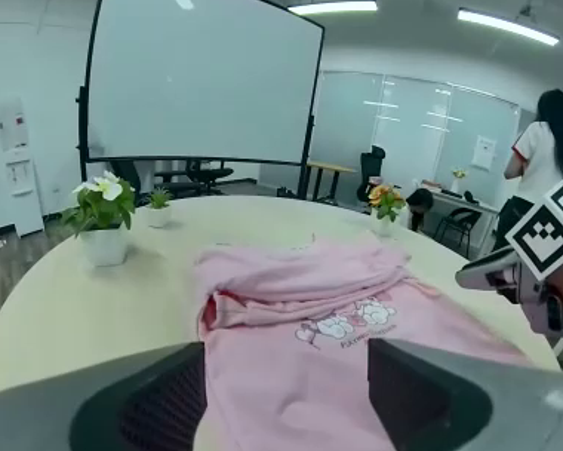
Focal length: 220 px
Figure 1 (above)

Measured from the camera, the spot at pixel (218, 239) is 18.2 inches away.
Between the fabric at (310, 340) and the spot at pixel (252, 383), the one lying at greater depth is the fabric at (310, 340).
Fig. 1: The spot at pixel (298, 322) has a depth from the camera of 10.4 inches.
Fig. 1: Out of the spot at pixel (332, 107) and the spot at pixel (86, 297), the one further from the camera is the spot at pixel (332, 107).
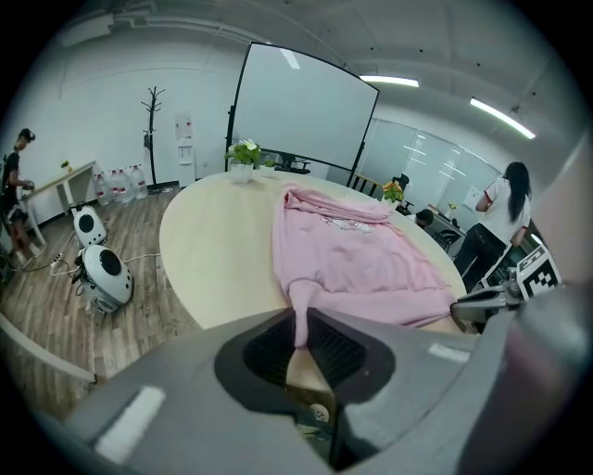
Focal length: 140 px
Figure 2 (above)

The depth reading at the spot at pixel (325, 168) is 170.5 inches.
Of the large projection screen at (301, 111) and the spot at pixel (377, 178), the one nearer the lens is the large projection screen at (301, 111).
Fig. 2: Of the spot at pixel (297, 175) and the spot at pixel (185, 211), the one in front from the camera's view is the spot at pixel (185, 211).
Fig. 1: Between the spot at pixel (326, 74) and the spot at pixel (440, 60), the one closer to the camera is the spot at pixel (440, 60).
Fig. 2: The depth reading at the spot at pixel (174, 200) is 10.6 inches.
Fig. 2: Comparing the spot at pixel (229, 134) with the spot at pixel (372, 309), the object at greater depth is the spot at pixel (229, 134).
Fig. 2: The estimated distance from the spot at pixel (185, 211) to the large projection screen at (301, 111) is 47.6 inches.
